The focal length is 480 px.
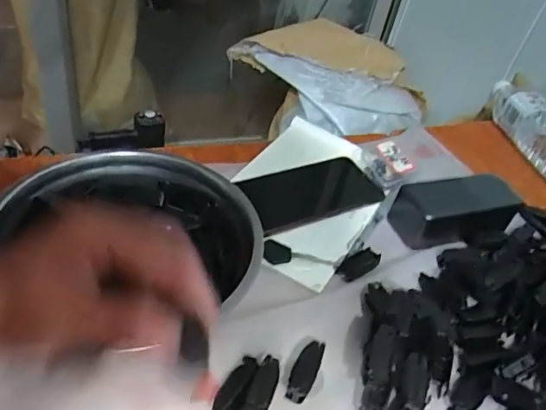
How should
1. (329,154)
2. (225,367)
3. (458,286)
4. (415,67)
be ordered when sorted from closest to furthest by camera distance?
(225,367) < (458,286) < (329,154) < (415,67)

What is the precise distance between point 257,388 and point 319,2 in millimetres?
1222

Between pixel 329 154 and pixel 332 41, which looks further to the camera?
pixel 332 41

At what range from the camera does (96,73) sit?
1387 millimetres

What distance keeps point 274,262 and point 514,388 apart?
214 mm

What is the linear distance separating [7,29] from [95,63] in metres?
0.66

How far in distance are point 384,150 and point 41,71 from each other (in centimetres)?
98.5

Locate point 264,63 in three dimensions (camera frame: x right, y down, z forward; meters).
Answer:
(-0.019, -0.332, 1.138)

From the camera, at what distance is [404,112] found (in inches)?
44.86

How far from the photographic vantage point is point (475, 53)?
132.6 centimetres

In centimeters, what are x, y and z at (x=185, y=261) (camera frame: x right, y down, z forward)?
(-4.1, 2.6, 22.4)

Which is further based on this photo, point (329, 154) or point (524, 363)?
point (329, 154)

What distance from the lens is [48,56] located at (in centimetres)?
117.0

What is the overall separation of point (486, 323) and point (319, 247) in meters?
0.16

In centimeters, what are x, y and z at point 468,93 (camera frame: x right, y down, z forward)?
(57.7, -32.8, 143.1)

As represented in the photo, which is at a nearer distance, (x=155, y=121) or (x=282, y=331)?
(x=282, y=331)

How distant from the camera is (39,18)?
1.14 m

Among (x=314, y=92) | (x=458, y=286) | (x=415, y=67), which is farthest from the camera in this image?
(x=415, y=67)

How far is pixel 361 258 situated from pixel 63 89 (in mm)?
1074

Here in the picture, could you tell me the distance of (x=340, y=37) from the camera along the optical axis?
1.14m

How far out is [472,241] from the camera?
48.7 cm

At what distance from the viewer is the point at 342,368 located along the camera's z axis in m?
0.38

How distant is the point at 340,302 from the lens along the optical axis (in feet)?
1.38
